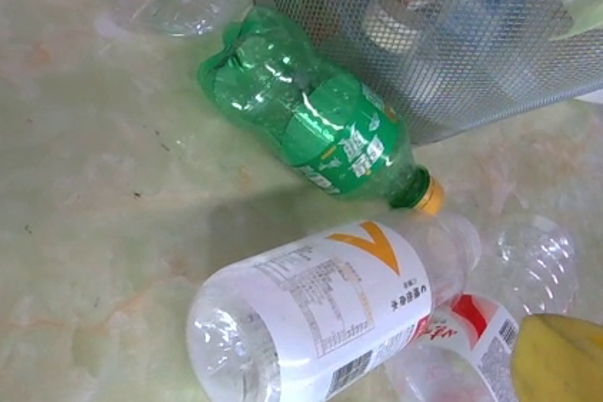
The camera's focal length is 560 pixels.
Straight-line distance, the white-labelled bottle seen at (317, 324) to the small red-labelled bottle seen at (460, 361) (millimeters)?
Roughly 110 mm.
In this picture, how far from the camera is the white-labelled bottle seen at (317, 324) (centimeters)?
Estimated at 21.5 cm.
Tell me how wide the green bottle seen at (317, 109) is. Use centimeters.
It's about 5.9 cm across.
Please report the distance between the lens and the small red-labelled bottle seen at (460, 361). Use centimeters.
The small red-labelled bottle seen at (460, 361) sits about 27.9 cm away.
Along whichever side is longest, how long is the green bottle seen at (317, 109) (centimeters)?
Best guess, 14.6 cm.
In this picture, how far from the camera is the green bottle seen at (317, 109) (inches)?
It's about 11.2 in away.
